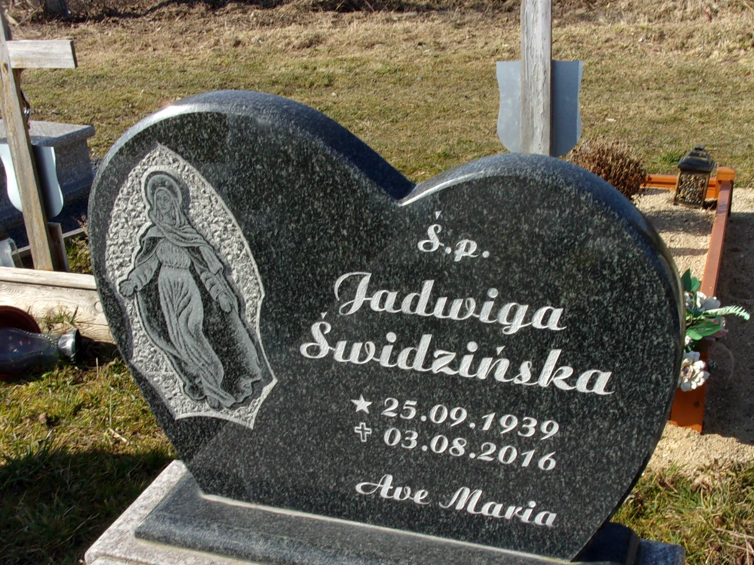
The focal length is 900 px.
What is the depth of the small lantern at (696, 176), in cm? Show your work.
Edge pixels: (700, 144), (690, 206)
Real span ≈ 25.9 cm
Span in pixels = √((700 − 690)² + (206 − 144)²) = 63 px
Depth = focal length × real span ÷ span in pixels = 900 × 25.9 ÷ 63 = 370.0 cm
